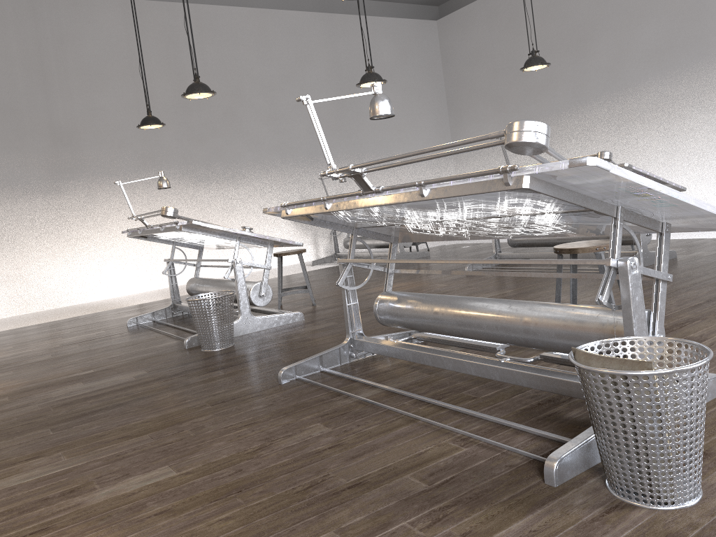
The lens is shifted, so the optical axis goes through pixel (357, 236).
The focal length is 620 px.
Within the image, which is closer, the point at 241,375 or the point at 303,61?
the point at 241,375

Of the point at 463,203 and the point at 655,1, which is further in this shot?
the point at 655,1

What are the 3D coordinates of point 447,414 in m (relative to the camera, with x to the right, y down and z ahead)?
(0.35, 0.70, 2.44)

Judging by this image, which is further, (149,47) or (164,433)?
(149,47)

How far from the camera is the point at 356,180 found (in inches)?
97.0

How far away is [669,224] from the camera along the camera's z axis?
2.22 meters

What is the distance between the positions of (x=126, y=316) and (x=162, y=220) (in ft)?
9.79

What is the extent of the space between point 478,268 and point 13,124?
21.1 feet

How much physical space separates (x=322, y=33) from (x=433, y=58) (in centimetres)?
260

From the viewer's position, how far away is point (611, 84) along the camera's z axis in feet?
31.5

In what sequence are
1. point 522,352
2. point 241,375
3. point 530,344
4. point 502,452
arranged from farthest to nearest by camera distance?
point 241,375 → point 522,352 → point 530,344 → point 502,452

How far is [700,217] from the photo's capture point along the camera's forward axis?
2.06 metres

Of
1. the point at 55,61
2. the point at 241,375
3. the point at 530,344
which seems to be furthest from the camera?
the point at 55,61

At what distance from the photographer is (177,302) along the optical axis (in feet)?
20.2

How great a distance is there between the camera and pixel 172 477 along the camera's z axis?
2.18 metres

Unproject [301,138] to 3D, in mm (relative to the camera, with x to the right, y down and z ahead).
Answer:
(-980, -1707, 10783)

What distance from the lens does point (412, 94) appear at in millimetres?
12194

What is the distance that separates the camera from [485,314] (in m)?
2.73

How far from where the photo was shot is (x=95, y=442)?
266 cm

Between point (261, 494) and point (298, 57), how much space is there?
9.71 metres

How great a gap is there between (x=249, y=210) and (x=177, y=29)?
120 inches

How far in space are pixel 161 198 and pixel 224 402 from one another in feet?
22.8

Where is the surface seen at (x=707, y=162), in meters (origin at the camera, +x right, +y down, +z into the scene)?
(4.84, -1.02, 8.59)
